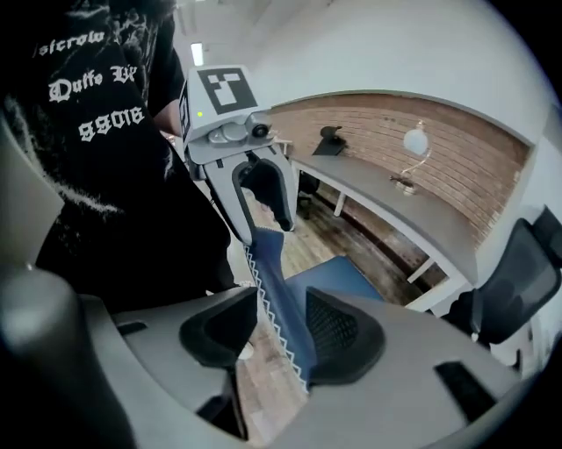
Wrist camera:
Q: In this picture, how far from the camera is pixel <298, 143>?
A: roughly 2.03m
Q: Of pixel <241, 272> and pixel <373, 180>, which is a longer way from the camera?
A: pixel <241, 272>
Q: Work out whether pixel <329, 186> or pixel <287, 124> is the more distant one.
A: pixel <287, 124>
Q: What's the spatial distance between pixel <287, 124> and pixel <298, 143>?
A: roughly 0.51m
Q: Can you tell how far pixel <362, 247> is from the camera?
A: roughly 1.22m
